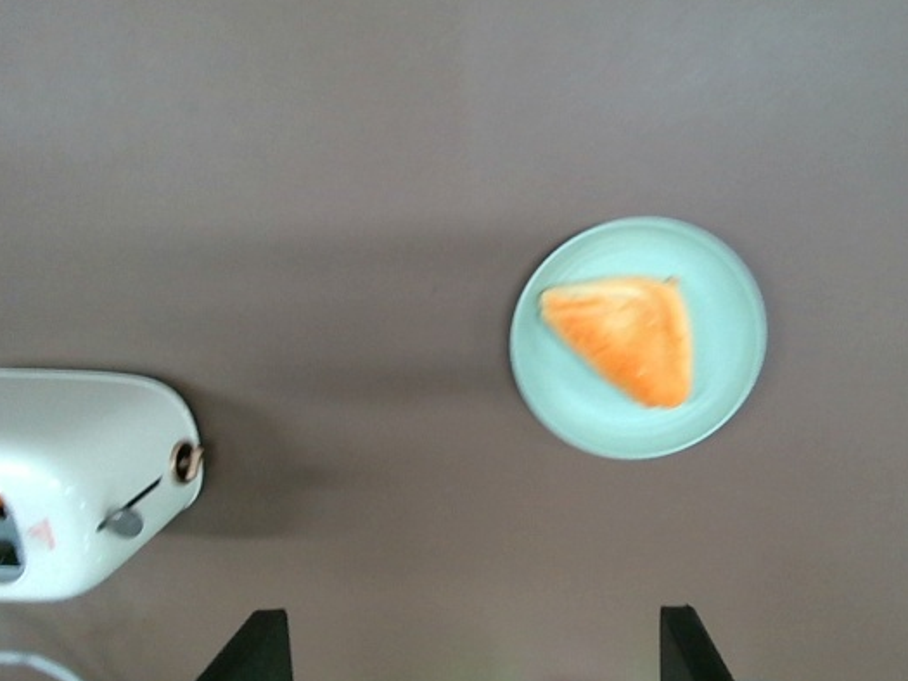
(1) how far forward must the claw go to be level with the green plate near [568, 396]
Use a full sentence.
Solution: The forward distance from the fingertips along the gripper's pointing direction to the green plate is 407 mm.
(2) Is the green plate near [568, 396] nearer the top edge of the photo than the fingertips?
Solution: Yes.
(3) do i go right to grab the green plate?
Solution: Yes
